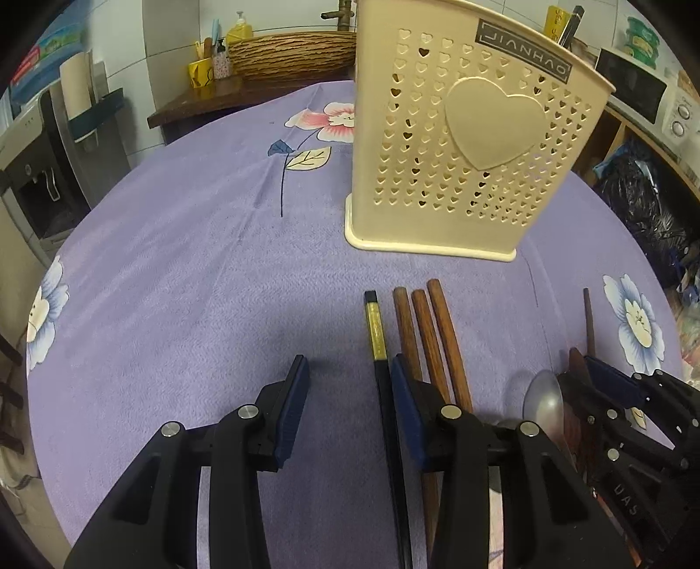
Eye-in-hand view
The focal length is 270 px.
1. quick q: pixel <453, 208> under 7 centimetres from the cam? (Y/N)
N.
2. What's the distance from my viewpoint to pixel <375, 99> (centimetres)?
About 9.4 centimetres from the camera.
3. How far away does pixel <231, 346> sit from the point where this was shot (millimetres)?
Somewhere near 130 millimetres.
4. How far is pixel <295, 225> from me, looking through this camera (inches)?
The depth is 7.2 inches.
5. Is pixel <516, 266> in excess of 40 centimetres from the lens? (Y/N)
N.
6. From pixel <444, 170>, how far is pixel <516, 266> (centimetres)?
I get 10.4 centimetres.
